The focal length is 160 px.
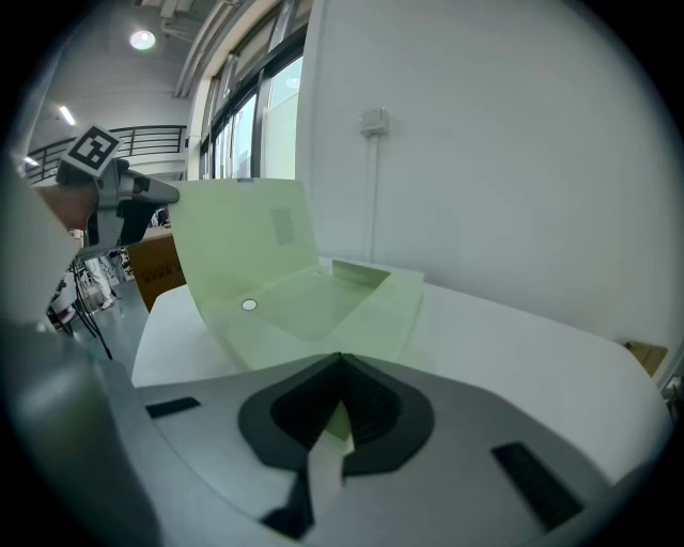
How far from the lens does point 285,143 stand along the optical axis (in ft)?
3.498

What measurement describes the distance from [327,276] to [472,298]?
1.227 feet

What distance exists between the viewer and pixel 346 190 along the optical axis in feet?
1.804

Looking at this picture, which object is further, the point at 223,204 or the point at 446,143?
the point at 446,143

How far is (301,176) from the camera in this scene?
0.622 meters

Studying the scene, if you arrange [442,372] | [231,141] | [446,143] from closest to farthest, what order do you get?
[442,372] < [446,143] < [231,141]

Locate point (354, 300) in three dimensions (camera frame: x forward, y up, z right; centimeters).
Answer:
(32.6, -5.8, 1.9)

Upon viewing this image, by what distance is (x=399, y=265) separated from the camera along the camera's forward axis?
1.704 feet

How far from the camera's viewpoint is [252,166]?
4.090ft

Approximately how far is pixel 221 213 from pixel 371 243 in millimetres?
448

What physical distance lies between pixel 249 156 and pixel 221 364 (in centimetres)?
201.1

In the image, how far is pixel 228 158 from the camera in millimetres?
1604

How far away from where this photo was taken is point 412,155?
0.395 meters

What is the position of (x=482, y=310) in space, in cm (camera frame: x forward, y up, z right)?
(27.6, -8.1, 29.4)

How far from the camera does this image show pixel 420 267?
47.9 cm

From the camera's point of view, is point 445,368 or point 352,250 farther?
point 352,250

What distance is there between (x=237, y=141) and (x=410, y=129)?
225.9 centimetres
